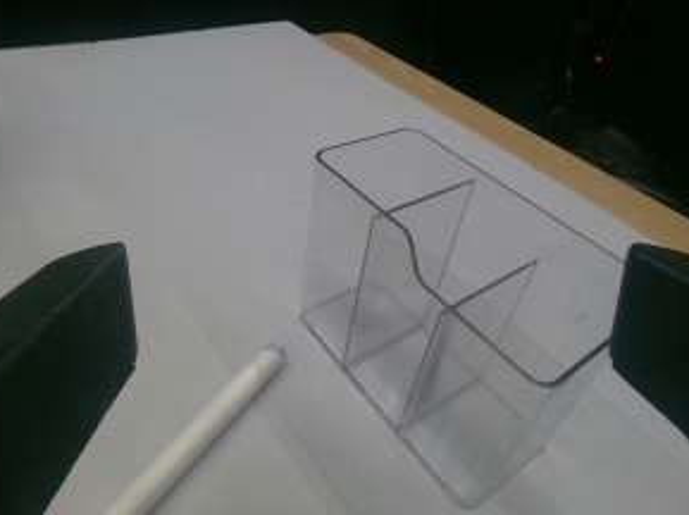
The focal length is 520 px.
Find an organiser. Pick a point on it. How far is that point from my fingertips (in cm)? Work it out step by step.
Where the fingertips would meet: at (357, 259), depth: about 11.2 cm
Organiser: at (404, 265), depth: about 19.1 cm
Ahead = object depth - fingertip depth = 19.1 - 11.2 = 7.9 cm
Right of the fingertips: about 2.3 cm
Down from the fingertips: about 0.7 cm
Straight-line distance = sqrt(ahead^2 + right^2 + down^2) = sqrt(7.9^2 + 2.3^2 + 0.7^2) = 8.3 cm
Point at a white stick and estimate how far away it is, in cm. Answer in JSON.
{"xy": [158, 478], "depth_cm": 19.7}
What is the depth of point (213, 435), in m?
0.216
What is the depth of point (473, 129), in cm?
53.1
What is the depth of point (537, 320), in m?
0.220
